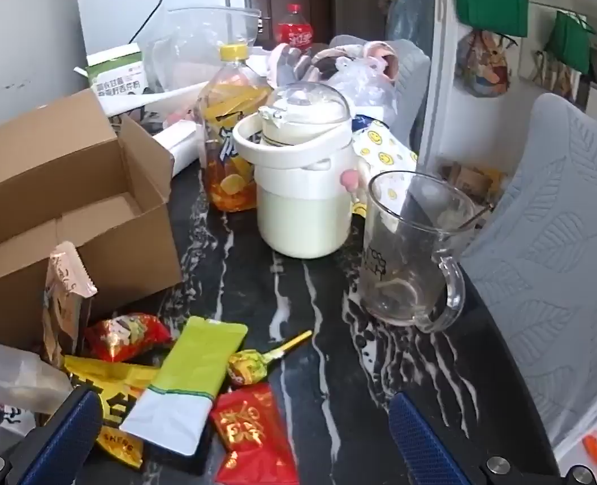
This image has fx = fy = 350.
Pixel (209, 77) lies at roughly 61.6 cm from the camera.
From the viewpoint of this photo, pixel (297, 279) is 33.2 cm away.
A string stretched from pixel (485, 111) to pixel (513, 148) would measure 32.9 cm.
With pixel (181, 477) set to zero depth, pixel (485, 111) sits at 160.6 cm.
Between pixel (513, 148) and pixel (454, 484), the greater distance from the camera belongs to pixel (513, 148).
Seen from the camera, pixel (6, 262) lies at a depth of 33.2 cm.
